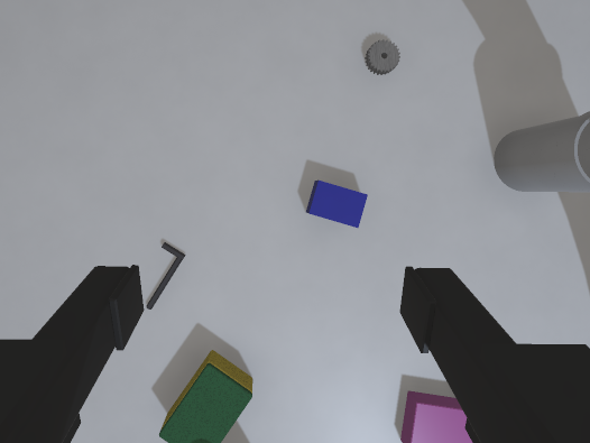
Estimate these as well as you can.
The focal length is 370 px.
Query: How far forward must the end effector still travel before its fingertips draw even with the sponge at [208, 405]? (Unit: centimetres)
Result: It's 17.9 cm.
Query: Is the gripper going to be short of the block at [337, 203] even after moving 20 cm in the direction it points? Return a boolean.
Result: True
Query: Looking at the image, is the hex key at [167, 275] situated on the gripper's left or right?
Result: That's left.
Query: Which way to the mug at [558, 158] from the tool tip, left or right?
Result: Right, judging by the image.
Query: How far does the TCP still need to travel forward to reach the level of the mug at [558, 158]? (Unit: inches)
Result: Something like 8.7 in.
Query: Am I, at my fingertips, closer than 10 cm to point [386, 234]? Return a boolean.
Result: False
